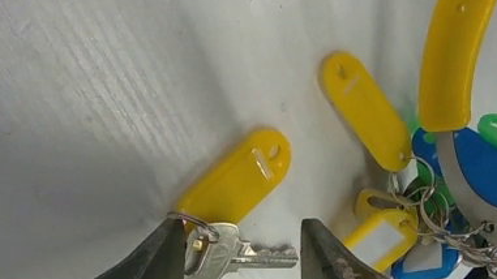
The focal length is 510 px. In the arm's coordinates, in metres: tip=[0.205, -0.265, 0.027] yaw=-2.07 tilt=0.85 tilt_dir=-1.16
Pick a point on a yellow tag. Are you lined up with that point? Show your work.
Yellow tag: at (384, 237)
Going straight down, the gripper lands at: (218, 216)
Gap right in the image: about 0.064 m
Gap up in the image: about -0.019 m
Image right, in the arm's axes = (cos(yaw), sin(yaw)) = (cos(-2.07), sin(-2.07)) = (-0.479, -0.878)
Image up, in the arm's axes = (-sin(yaw), cos(yaw)) = (0.878, -0.479)
Move = gap right * image right + gap up * image up = 0.064 * (-0.479, -0.878) + (-0.019) * (0.878, -0.479) = (-0.047, -0.047) m
New position = tip + move = (0.205, -0.265) + (-0.047, -0.047) = (0.158, -0.312) m
Distance to move = sqrt((-0.047)^2 + (-0.047)^2) = 0.066 m
Lined up (within 0.02 m)? 0.066 >= 0.02, so no
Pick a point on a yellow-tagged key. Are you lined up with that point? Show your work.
Yellow-tagged key: at (351, 90)
Going straight down, the gripper lands at: (218, 216)
Gap right in the image: about 0.052 m
Gap up in the image: about 0.035 m
Image right, in the arm's axes = (cos(yaw), sin(yaw)) = (cos(-2.07), sin(-2.07)) = (-0.479, -0.878)
Image up, in the arm's axes = (-sin(yaw), cos(yaw)) = (0.878, -0.479)
Move = gap right * image right + gap up * image up = 0.052 * (-0.479, -0.878) + 0.035 * (0.878, -0.479) = (0.006, -0.062) m
New position = tip + move = (0.205, -0.265) + (0.006, -0.062) = (0.211, -0.327) m
Distance to move = sqrt(0.006^2 + (-0.062)^2) = 0.062 m
Lined up (within 0.02 m)? 0.062 >= 0.02, so no
